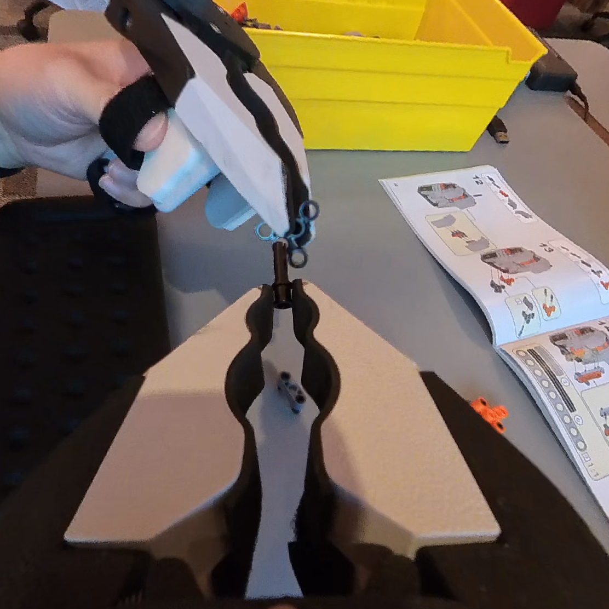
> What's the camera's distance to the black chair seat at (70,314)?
Estimated at 0.245 m.
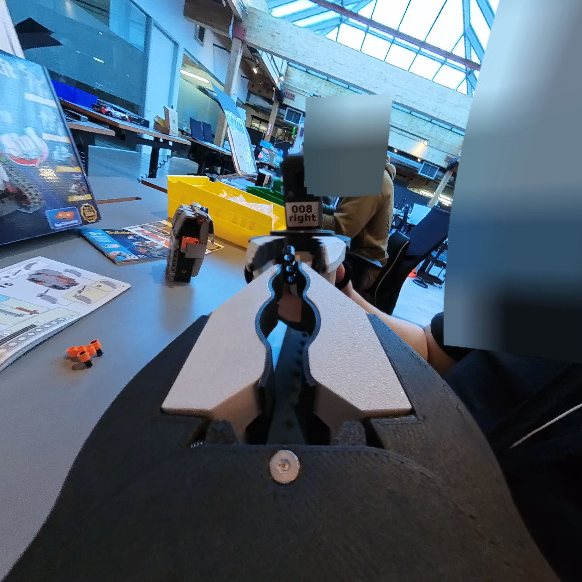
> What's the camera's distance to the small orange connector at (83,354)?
Estimated at 0.235 m.
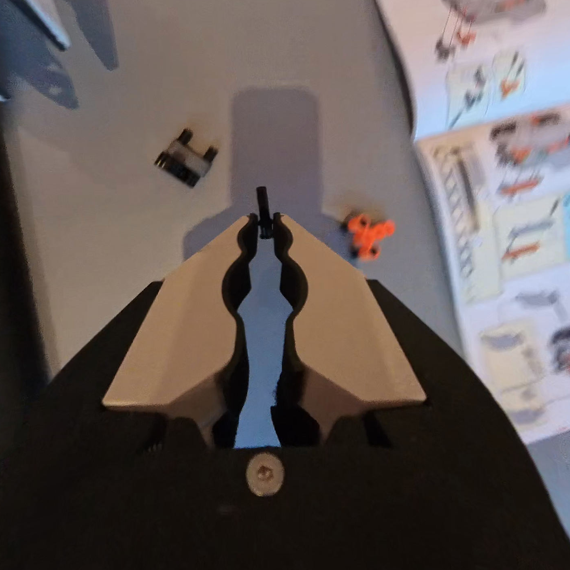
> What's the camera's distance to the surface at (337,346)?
Estimated at 0.079 m.
